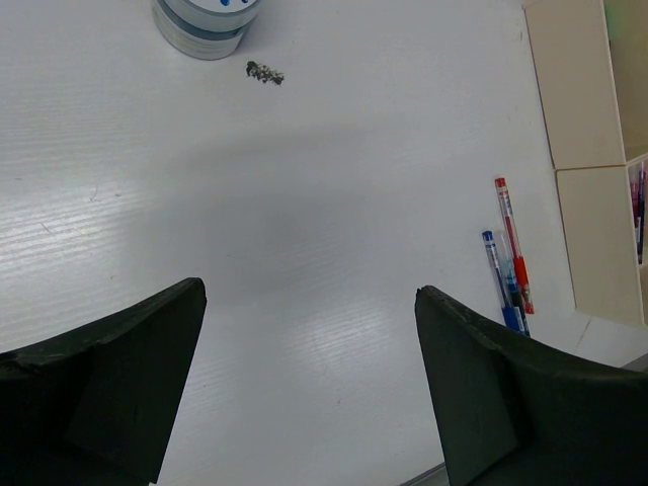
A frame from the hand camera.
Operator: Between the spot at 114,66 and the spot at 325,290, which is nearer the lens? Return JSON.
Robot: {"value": "spot at 114,66"}
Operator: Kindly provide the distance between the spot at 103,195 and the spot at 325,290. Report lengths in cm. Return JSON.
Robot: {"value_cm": 17.6}
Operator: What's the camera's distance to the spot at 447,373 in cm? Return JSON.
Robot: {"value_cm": 11.0}
